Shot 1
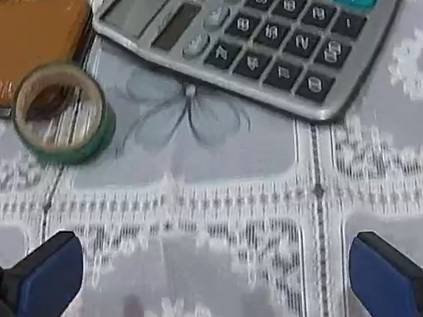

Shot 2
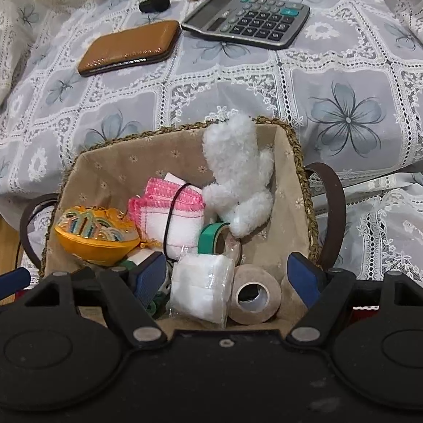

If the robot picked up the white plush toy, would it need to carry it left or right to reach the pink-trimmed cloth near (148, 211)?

Left.

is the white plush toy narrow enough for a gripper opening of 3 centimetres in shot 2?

Nope.

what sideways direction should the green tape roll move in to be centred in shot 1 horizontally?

Right.

